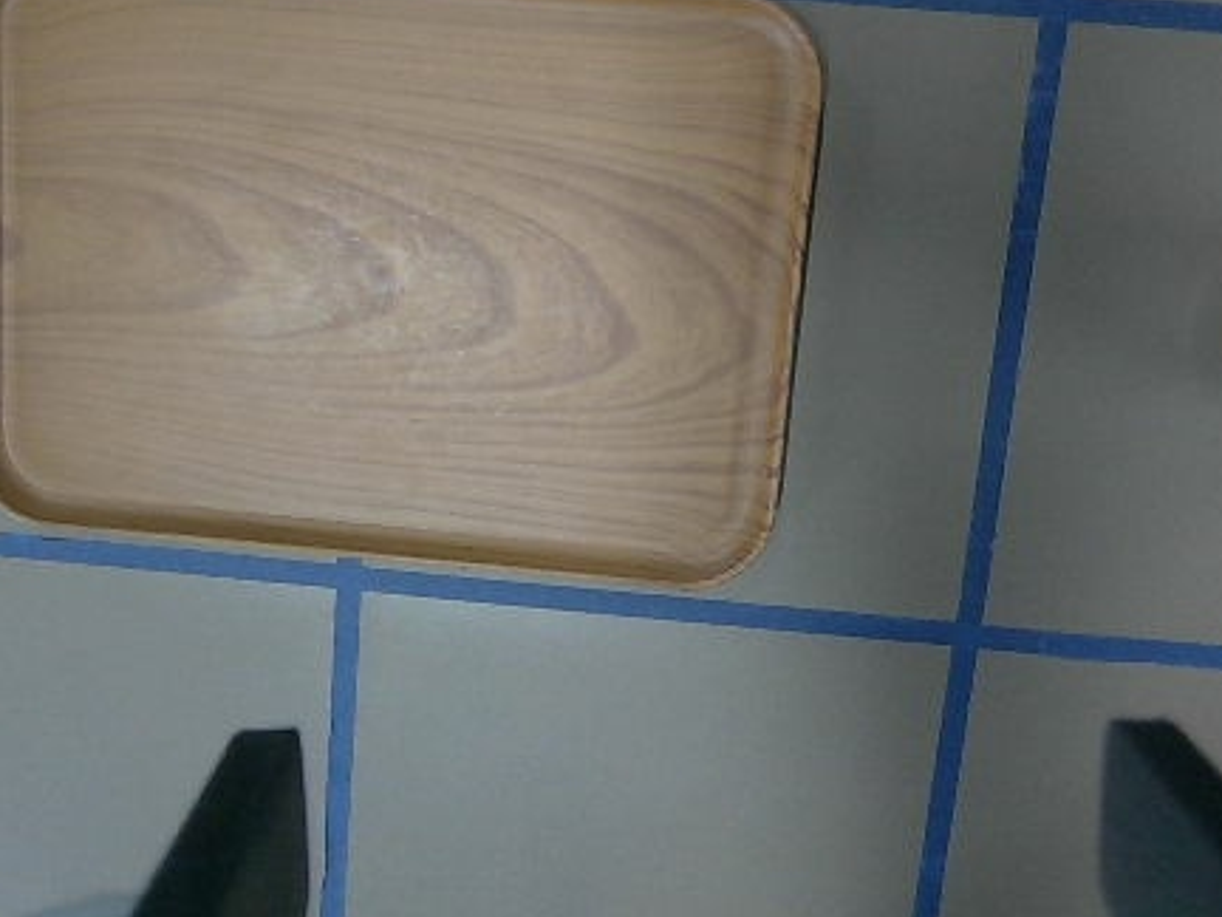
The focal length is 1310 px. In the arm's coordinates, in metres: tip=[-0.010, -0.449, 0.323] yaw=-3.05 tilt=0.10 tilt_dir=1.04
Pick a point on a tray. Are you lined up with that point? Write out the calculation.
Tray: at (400, 261)
Where the gripper would land: (679, 278)
Gap right in the image ≈ -0.103 m
Gap up in the image ≈ 0.005 m
Image right, in the arm's axes = (cos(yaw), sin(yaw)) = (cos(-3.05), sin(-3.05)) = (-0.996, -0.091)
Image up, in the arm's axes = (-sin(yaw), cos(yaw)) = (0.091, -0.996)
Move = gap right × image right + gap up × image up = -0.103 × (-0.996, -0.091) + 0.005 × (0.091, -0.996) = (0.103, 0.004) m
Goal = tip + move = (-0.010, -0.449) + (0.103, 0.004) = (0.093, -0.445) m
Distance to move = √(0.103² + 0.004²) = 0.103 m
Lined up (within 0.02 m)? 0.103 ≥ 0.02, so no
